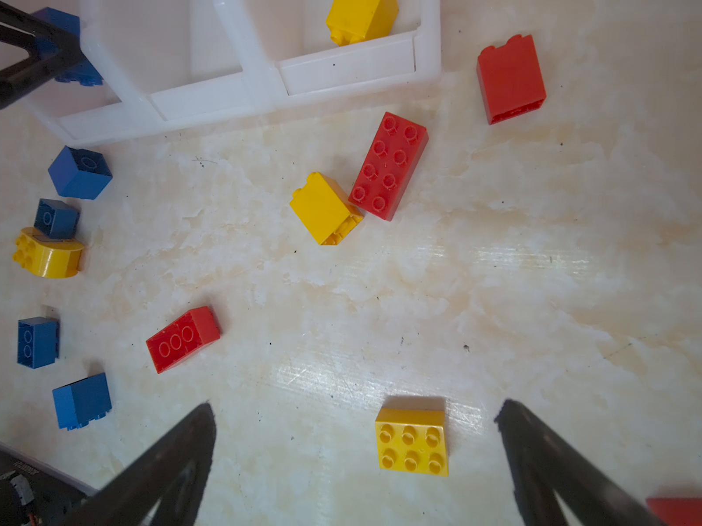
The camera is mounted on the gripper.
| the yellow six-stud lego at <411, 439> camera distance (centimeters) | 21 |
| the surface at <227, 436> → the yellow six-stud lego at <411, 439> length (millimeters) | 181 |
